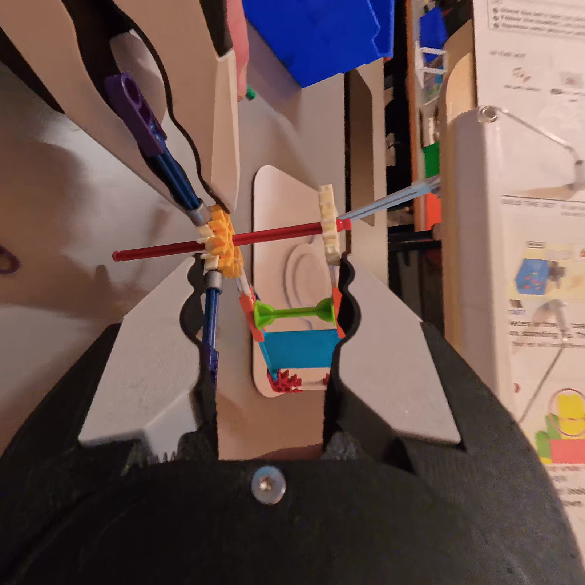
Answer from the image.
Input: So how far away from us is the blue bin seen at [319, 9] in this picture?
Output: around 255 mm
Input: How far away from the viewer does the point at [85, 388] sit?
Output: around 66 mm
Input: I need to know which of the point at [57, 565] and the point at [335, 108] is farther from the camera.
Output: the point at [335, 108]
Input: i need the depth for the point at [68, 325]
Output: around 150 mm
